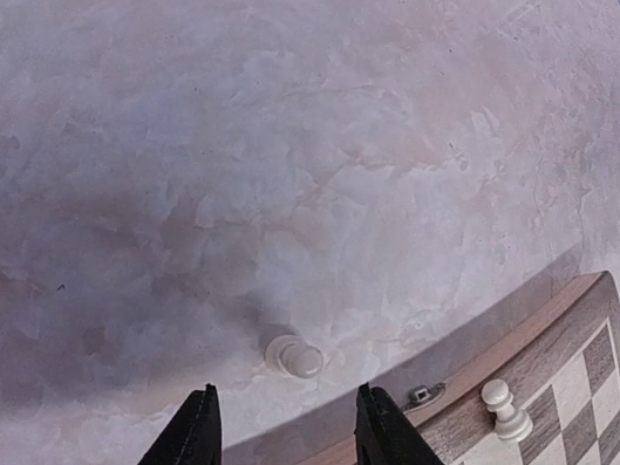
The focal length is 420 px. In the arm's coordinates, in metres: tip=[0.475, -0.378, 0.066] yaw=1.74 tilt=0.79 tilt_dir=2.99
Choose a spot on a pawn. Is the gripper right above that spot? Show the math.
Pawn: pixel (513, 424)
Where the gripper would land: (244, 379)
Error right in the picture ≈ 0.098 m
Error up in the picture ≈ -0.027 m
Picture right, in the arm's axes = (cos(yaw), sin(yaw)) = (cos(1.74), sin(1.74)) = (-0.168, 0.986)
Picture up, in the arm's axes = (-sin(yaw), cos(yaw)) = (-0.986, -0.168)
Move = error right × picture right + error up × picture up = 0.098 × (-0.168, 0.986) + (-0.027) × (-0.986, -0.168) = (0.010, 0.101) m
Goal = tip + move = (0.475, -0.378) + (0.010, 0.101) = (0.485, -0.277) m
Length of the move = √(0.010² + 0.101²) = 0.101 m
Lined up (within 0.02 m)? 0.101 ≥ 0.02, so no
